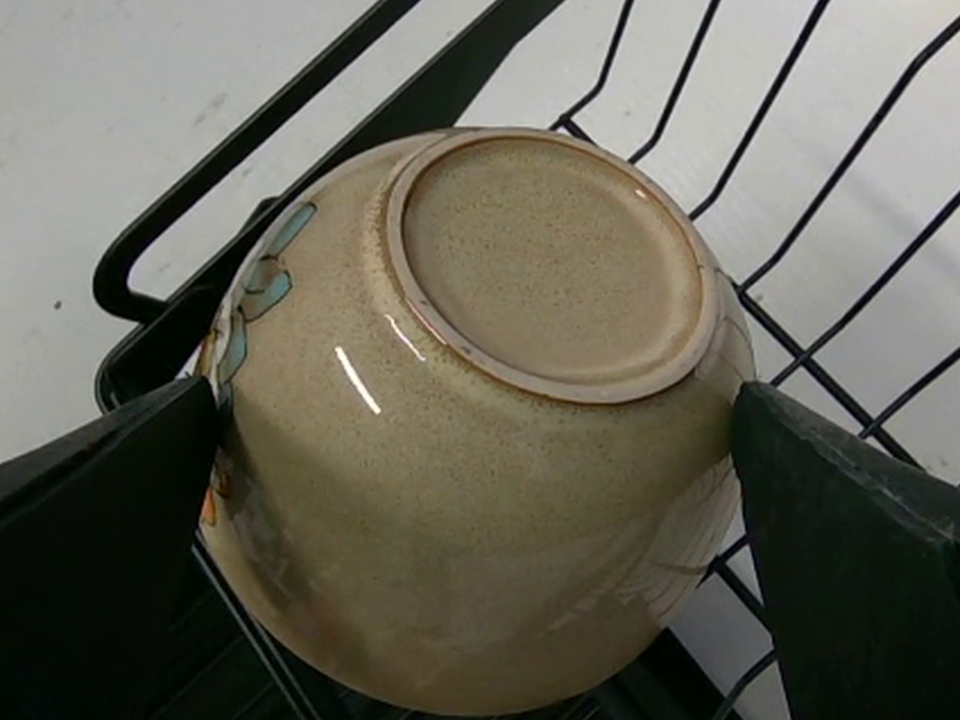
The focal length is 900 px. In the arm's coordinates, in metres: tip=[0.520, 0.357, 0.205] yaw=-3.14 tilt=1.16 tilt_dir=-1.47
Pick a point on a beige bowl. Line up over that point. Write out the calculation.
Beige bowl: pixel (474, 361)
Going straight down, the gripper lands at: (468, 400)
Gap right in the picture ≈ 0.007 m
Gap up in the picture ≈ 0.003 m
Picture right, in the arm's axes = (cos(yaw), sin(yaw)) = (cos(-3.14), sin(-3.14)) = (-1.000, -0.002)
Picture up, in the arm's axes = (-sin(yaw), cos(yaw)) = (0.002, -1.000)
Move = gap right × picture right + gap up × picture up = 0.007 × (-1.000, -0.002) + 0.003 × (0.002, -1.000) = (-0.007, -0.003) m
Target = tip + move = (0.520, 0.357) + (-0.007, -0.003) = (0.513, 0.354) m
Distance to move = √((-0.007)² + (-0.003)²) = 0.008 m
Lined up already (within 0.02 m)? 0.008 < 0.02, so yes
